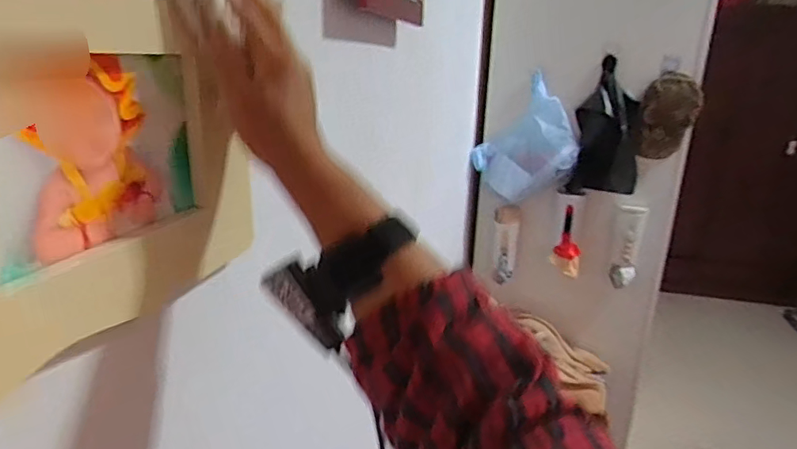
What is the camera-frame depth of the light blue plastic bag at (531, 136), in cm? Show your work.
Opposite edges: (562, 104), (494, 192)
Real span across the line of sight: about 39.4 cm
Apparent span = sqrt((562 - 494)^2 + (192 - 104)^2) = 111 px
Focal length: about 520 px
Distance = focal length * real span / apparent span = 520 * 39.4 / 111 = 184.6 cm
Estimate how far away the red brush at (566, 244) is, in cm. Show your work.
Opposite edges: (571, 204), (564, 274)
Real span across the line of sight: about 25.7 cm
Apparent span = sqrt((571 - 564)^2 + (274 - 204)^2) = 70 px
Distance = focal length * real span / apparent span = 520 * 25.7 / 70 = 190.9 cm
